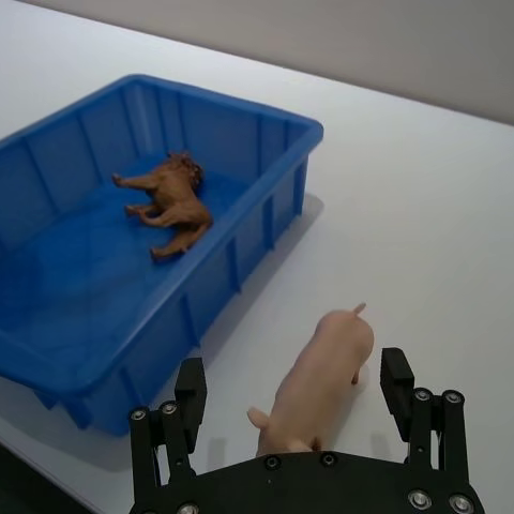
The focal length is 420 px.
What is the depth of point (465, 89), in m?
0.47
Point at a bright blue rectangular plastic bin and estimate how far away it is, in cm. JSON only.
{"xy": [230, 103], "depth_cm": 32.4}
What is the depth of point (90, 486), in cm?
20.0
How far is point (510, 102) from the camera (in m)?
0.46
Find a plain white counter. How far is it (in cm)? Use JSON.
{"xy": [475, 214], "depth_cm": 35.2}
